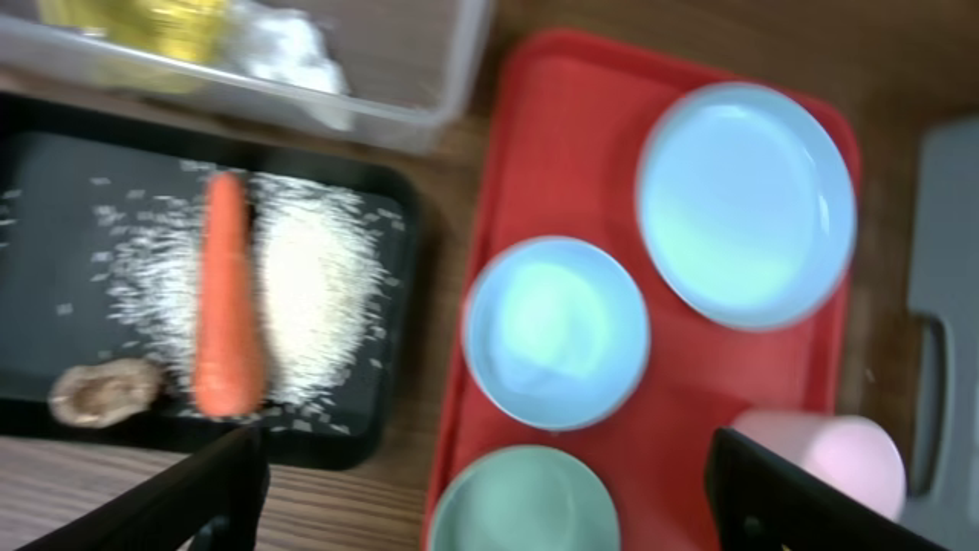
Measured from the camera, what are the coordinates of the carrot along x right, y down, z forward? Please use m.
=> (-0.150, 0.053, 0.285)
